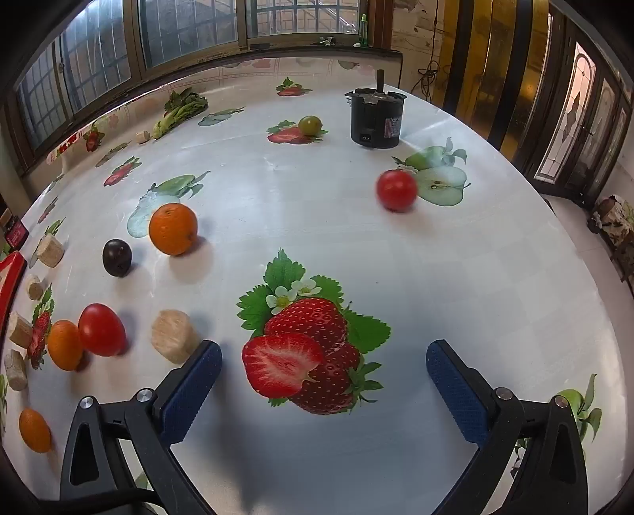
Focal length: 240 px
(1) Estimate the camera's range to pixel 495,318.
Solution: 12.1 centimeters
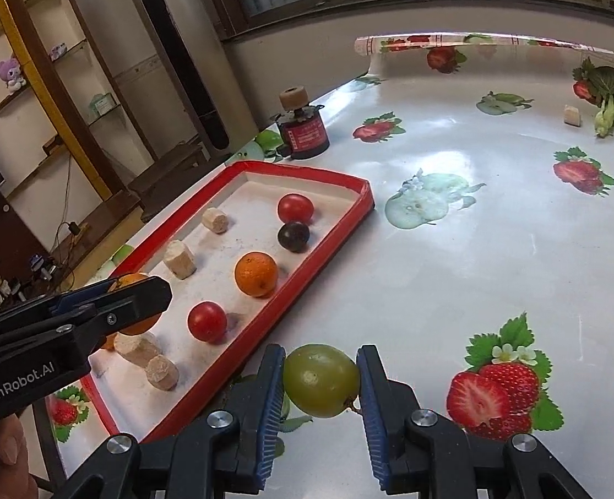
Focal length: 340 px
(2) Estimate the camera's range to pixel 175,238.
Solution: 38.2 centimeters
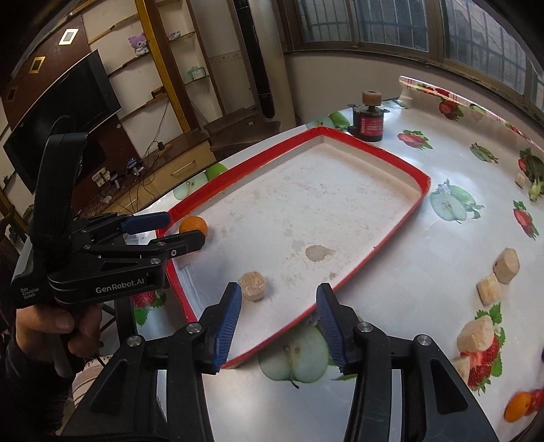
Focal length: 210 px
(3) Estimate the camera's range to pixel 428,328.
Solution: 13.5 centimeters
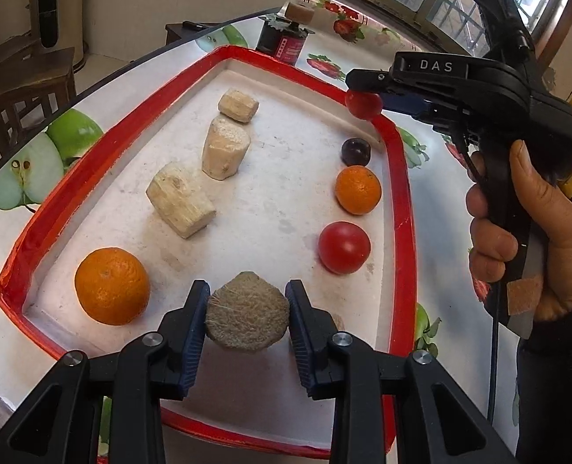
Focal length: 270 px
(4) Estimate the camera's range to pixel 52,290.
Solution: 9.9 centimeters
